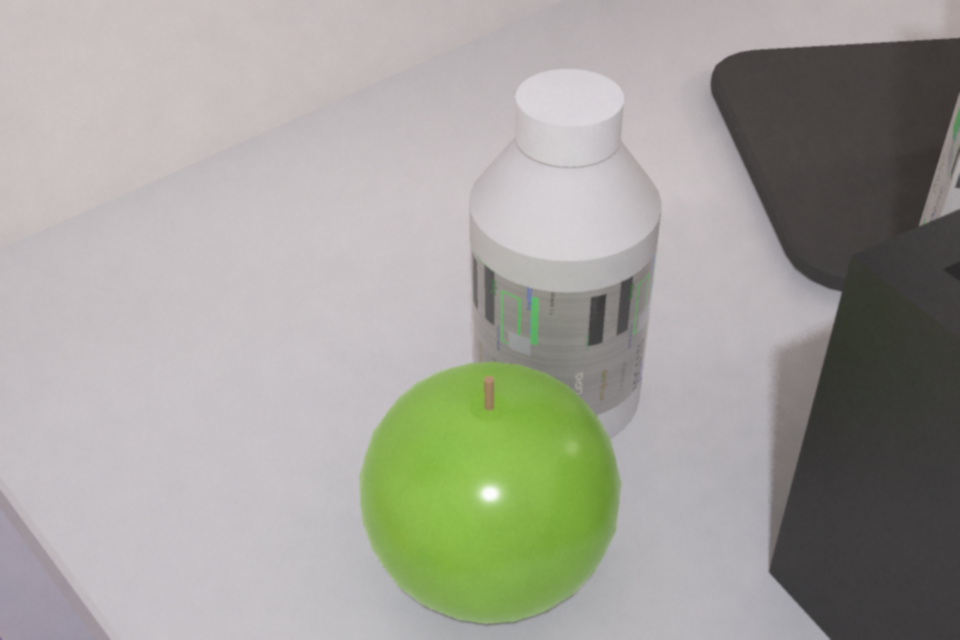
Query: How far off is the bottle @ column 566, row 245 from whoever took this picture? In inches, please. Tell me briefly.
Result: That's 12.7 inches.
Query: How far off is the spot at column 862, row 168 from whoever took this picture? In inches, please. Tell me briefly.
Result: That's 18.7 inches.
Query: How far off is the spot at column 860, row 213 from whoever took this picture? In inches, please. Tell me briefly.
Result: That's 17.8 inches.
